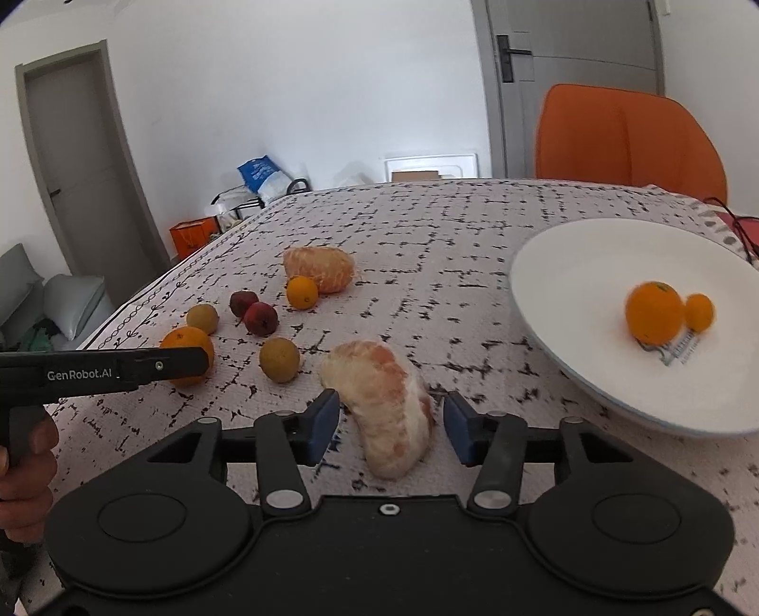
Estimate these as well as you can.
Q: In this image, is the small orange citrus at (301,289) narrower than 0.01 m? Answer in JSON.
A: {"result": false}
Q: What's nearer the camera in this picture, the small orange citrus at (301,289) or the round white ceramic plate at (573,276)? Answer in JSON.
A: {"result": "round white ceramic plate"}
